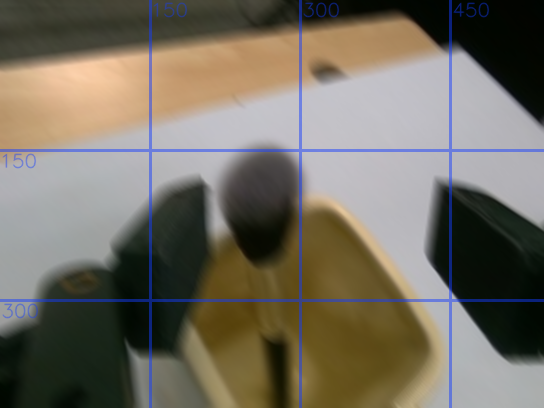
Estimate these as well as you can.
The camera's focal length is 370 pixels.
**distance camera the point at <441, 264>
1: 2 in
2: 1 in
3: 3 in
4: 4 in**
4

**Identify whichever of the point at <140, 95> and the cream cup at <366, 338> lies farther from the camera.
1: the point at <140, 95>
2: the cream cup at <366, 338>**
1

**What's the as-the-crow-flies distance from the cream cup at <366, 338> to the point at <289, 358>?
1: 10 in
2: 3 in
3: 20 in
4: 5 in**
2

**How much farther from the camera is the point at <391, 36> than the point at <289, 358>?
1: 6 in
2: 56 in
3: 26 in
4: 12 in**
4

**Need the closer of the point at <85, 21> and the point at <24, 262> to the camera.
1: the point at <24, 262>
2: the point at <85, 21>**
1

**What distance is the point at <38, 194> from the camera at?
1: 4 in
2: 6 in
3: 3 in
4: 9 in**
4

